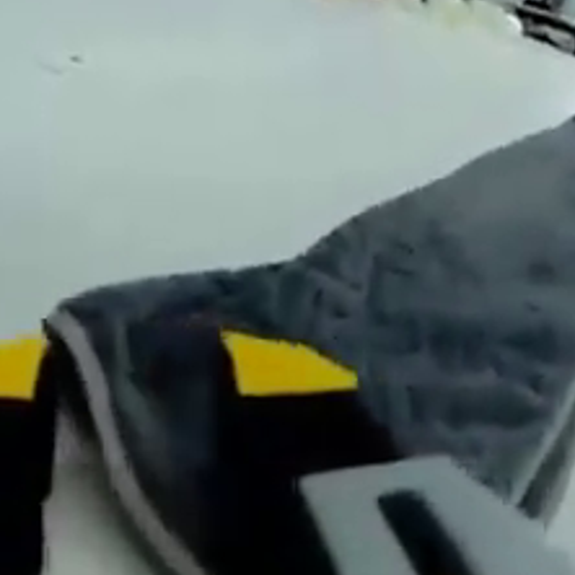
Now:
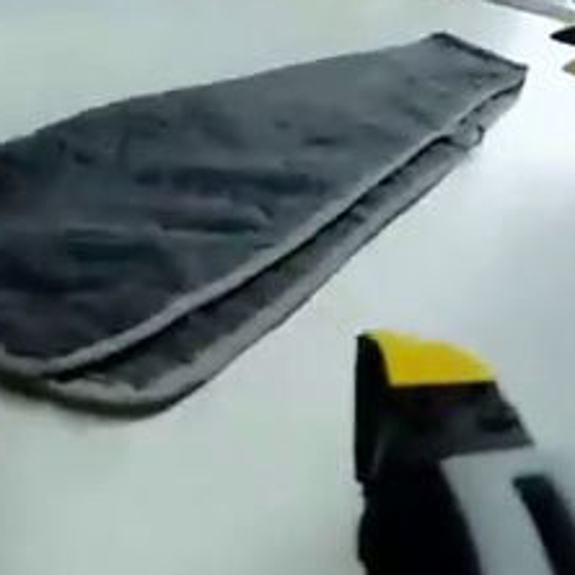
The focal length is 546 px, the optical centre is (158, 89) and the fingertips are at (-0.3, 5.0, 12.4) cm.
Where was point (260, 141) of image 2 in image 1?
[493, 274]
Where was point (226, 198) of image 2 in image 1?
[492, 369]
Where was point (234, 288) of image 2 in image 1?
[518, 503]
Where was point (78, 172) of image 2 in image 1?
[338, 333]
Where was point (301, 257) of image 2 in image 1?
[559, 443]
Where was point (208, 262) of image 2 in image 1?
[499, 476]
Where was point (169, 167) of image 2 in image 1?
[425, 319]
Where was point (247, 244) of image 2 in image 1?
[530, 439]
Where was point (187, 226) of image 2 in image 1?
[473, 419]
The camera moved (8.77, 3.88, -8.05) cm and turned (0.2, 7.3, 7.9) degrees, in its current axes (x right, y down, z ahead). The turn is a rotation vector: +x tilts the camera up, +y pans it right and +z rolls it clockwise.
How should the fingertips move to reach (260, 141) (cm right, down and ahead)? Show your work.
In image 1: (493, 274)
Lens distortion: too large to triangulate
Estimated depth ≈ 31.5 cm
Right of the camera = (x - centre x) × depth / focal length = (260 - 158) × 31.5 / 546 = 5.9 cm
Down from the camera = (y - centre y) × depth / focal length = (141 - 89) × 31.5 / 546 = 3.0 cm
From the fingertips = (right, down, depth) - fingertips = (5.9, 3.0, 31.5) - (-0.3, 5.0, 12.4) = (6.2, -2.0, 19.1) cm
Between the fingers? no
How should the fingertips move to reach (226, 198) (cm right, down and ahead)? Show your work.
In image 1: (492, 369)
Lens distortion: too large to triangulate
Estimated depth ≈ 25.6 cm
Right of the camera = (x - centre x) × depth / focal length = (226 - 158) × 25.6 / 546 = 3.2 cm
Down from the camera = (y - centre y) × depth / focal length = (198 - 89) × 25.6 / 546 = 5.1 cm
From the fingertips = (right, down, depth) - fingertips = (3.2, 5.1, 25.6) - (-0.3, 5.0, 12.4) = (3.5, 0.1, 13.2) cm
Between the fingers? no
